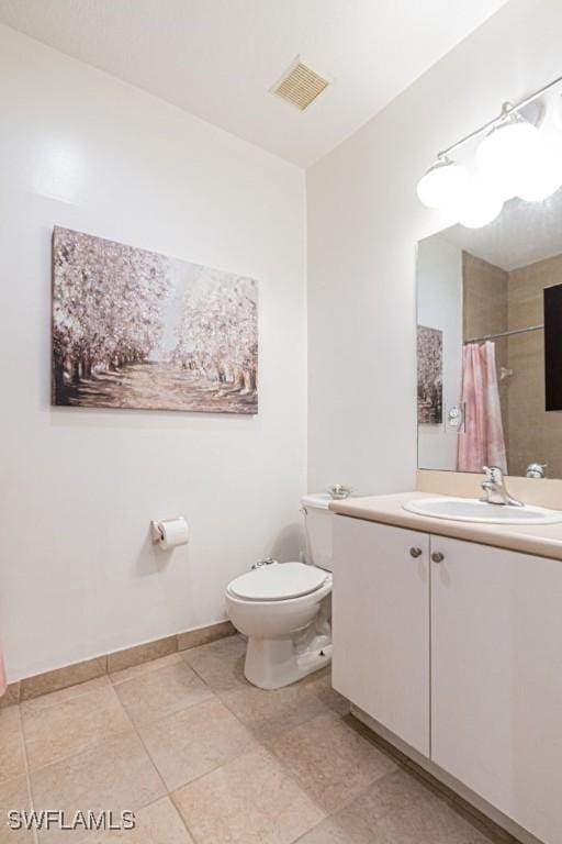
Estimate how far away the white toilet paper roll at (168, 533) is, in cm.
188.7
